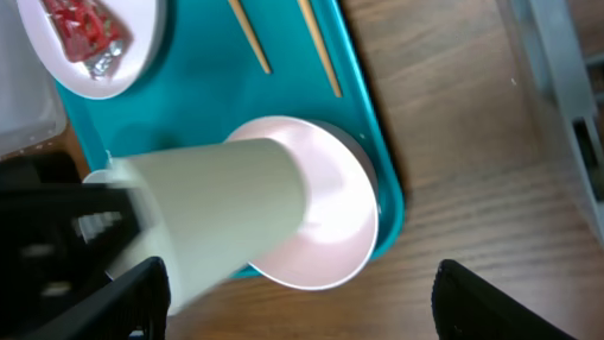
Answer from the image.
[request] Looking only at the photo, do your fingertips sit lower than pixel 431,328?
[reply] No
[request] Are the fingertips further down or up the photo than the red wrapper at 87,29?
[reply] Down
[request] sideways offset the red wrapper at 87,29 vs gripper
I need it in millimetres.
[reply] Left 186 mm
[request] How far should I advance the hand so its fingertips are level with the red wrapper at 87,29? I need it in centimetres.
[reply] 26.9 cm
